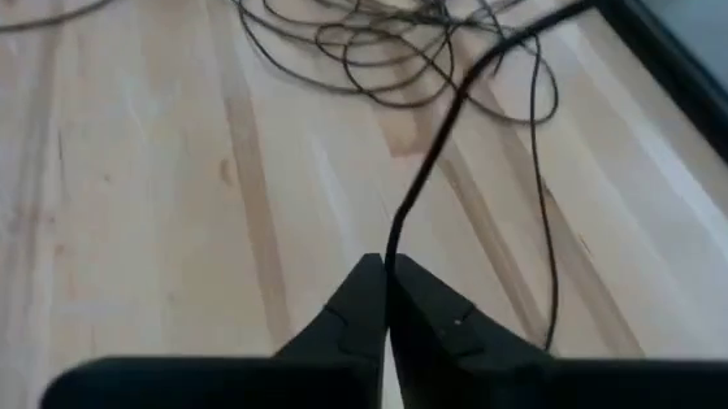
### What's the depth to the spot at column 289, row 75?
Somewhere near 26.4cm.

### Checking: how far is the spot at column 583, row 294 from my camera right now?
It's 22.2cm away.

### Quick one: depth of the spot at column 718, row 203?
27.0cm or so.

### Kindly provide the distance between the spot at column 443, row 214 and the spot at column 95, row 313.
It's about 17.5cm.

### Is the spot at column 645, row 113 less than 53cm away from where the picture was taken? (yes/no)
Yes

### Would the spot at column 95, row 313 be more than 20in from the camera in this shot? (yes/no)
No

